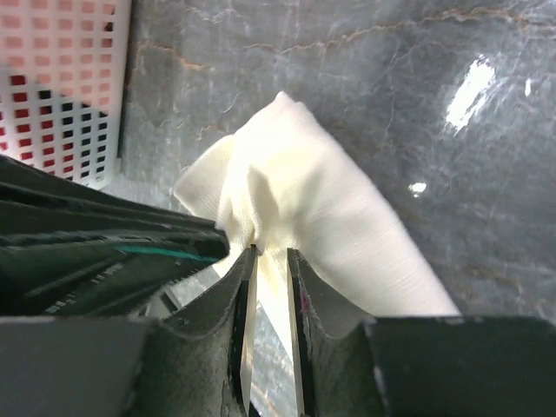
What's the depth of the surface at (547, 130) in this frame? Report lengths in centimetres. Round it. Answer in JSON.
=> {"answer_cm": 9}
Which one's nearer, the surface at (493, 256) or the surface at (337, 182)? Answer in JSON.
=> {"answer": "surface at (493, 256)"}
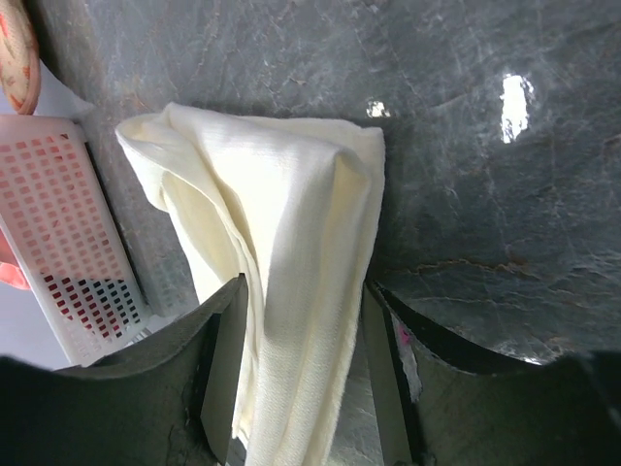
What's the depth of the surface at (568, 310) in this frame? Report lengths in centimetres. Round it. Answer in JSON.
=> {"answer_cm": 10}
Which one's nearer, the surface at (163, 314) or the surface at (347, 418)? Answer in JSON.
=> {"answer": "surface at (347, 418)"}
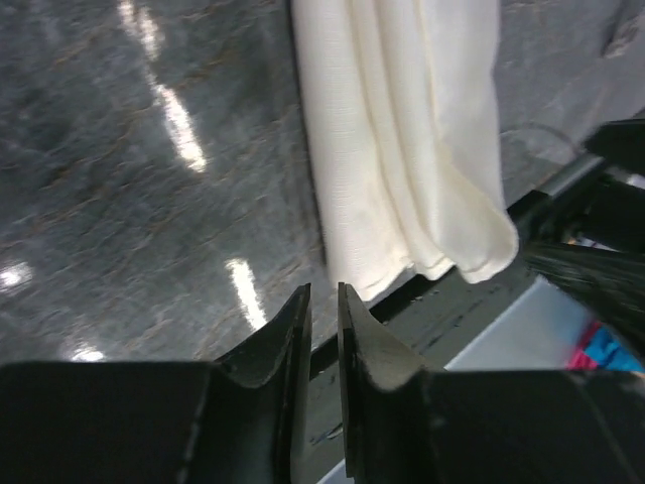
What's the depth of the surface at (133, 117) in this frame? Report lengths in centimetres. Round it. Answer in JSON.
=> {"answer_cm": 12}
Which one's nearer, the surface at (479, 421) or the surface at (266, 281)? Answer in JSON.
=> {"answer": "surface at (479, 421)"}
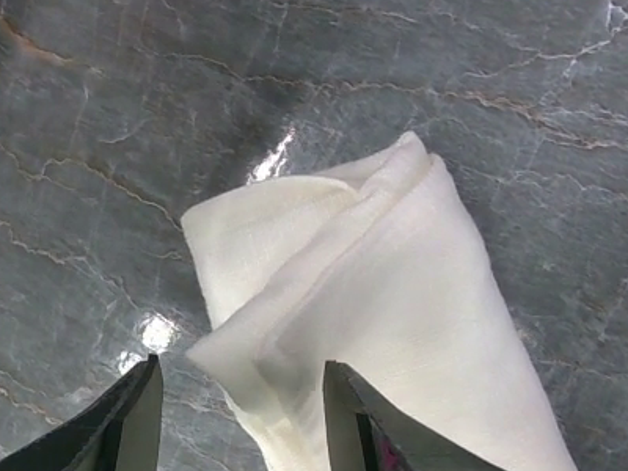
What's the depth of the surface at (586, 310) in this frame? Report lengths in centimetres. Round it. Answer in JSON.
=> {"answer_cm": 19}
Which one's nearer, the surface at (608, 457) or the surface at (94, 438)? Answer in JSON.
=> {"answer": "surface at (94, 438)"}
